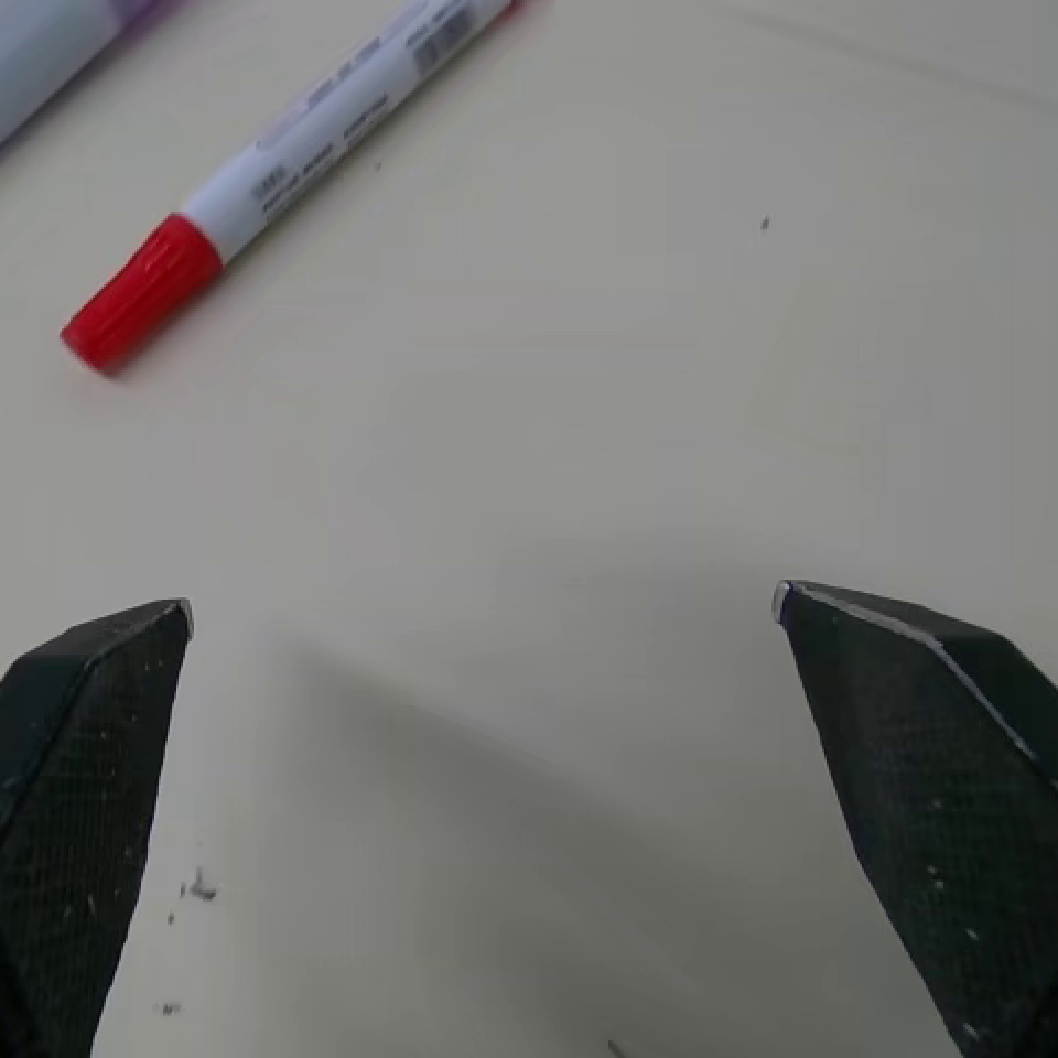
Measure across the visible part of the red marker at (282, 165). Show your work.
Real span ≈ 1.3 cm
Edge pixels: (257, 138), (305, 190)
Span in pixels = √((305 − 257)² + (190 − 138)²) = 71 px
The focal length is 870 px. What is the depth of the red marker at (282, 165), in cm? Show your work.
Depth = focal length × real span ÷ span in pixels = 870 × 1.3 ÷ 71 = 15.9 cm
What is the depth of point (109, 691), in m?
0.078
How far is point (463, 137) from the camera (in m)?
0.178
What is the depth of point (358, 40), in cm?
18.9
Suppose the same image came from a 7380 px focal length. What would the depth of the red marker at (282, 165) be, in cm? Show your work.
Depth = focal length × real span ÷ span in pixels = 7380 × 1.3 ÷ 71 = 135.1 cm
